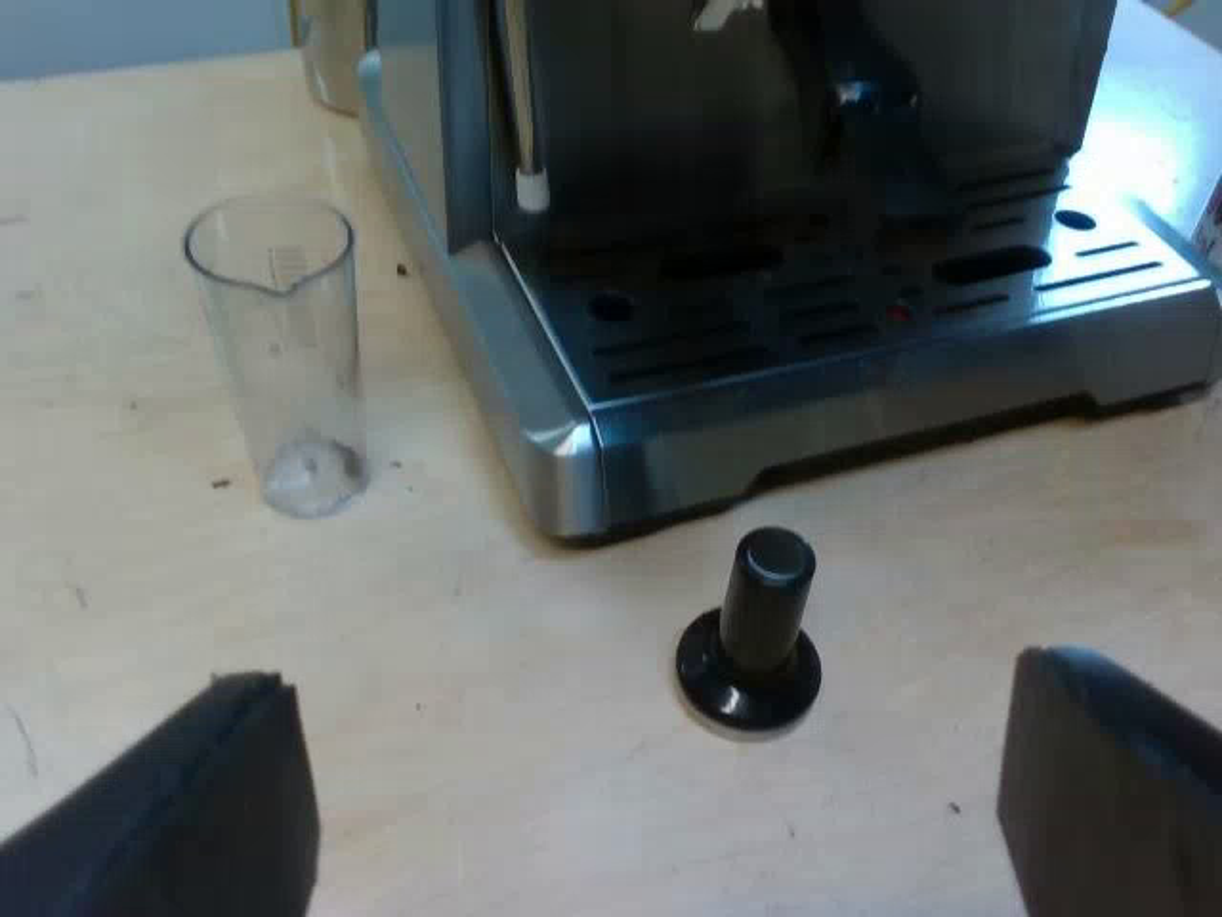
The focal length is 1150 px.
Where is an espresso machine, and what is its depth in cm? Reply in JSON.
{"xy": [732, 243], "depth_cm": 48.7}
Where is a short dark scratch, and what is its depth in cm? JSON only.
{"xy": [31, 755], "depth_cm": 36.2}
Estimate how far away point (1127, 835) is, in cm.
9.5
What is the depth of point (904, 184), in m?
0.27
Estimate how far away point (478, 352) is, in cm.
45.1
